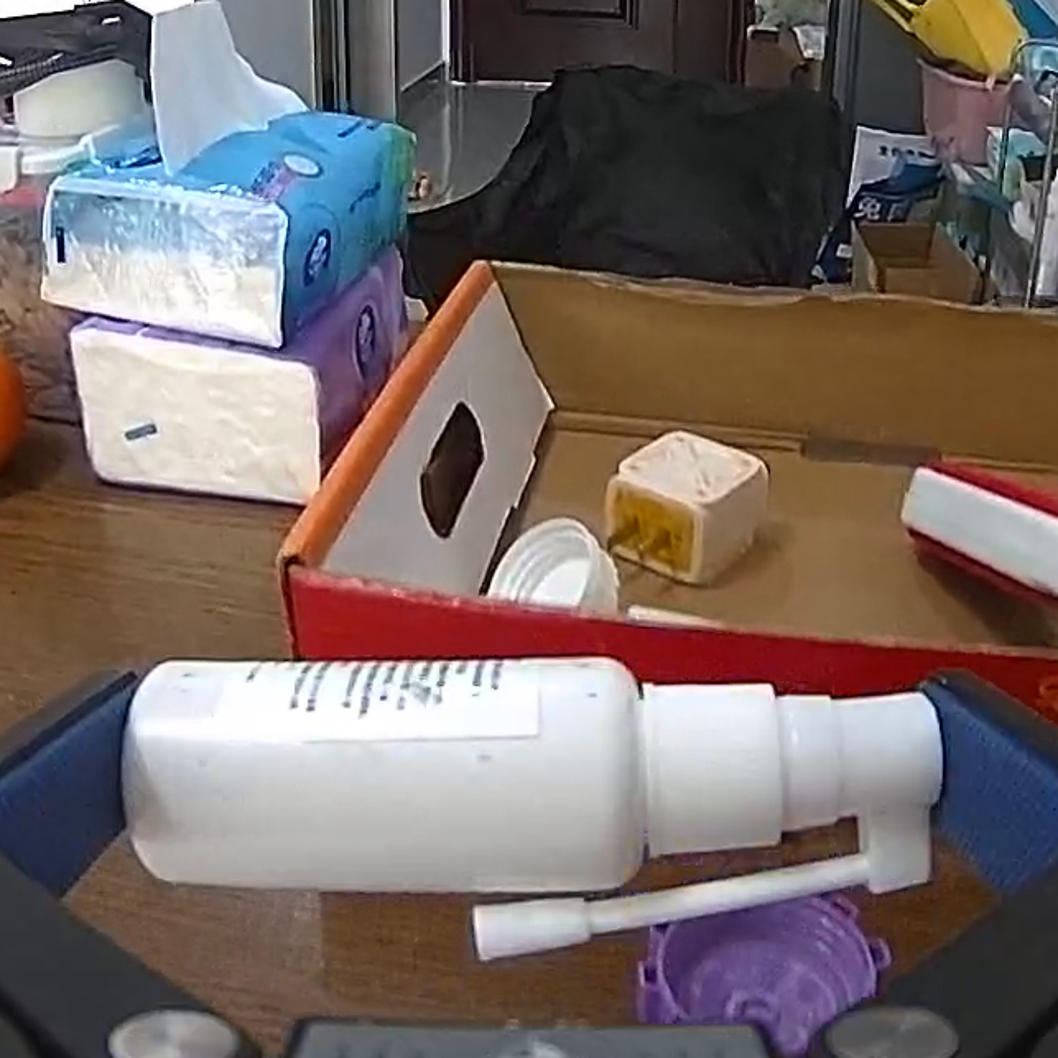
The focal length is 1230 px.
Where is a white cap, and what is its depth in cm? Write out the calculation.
Pixel: (555, 566)
Edges: (502, 557), (618, 571)
Size in pixels = √((618 - 502)² + (571 - 557)²) = 117 px
Real size ≈ 3.5 cm
Depth = focal length × real size / size in pixels = 1230 × 3.5 / 117 = 36.8 cm
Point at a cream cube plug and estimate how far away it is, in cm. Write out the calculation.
Pixel: (686, 505)
Edges: (607, 481), (758, 531)
Size in pixels = √((758 - 607)² + (531 - 481)²) = 159 px
Real size ≈ 5.5 cm
Depth = focal length × real size / size in pixels = 1230 × 5.5 / 159 = 42.5 cm
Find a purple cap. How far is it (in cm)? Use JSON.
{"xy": [752, 958], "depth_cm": 24.9}
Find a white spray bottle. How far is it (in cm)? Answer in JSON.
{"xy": [415, 777], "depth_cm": 12.6}
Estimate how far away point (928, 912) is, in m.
0.27
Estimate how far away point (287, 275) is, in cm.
41.2
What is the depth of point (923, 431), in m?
0.48
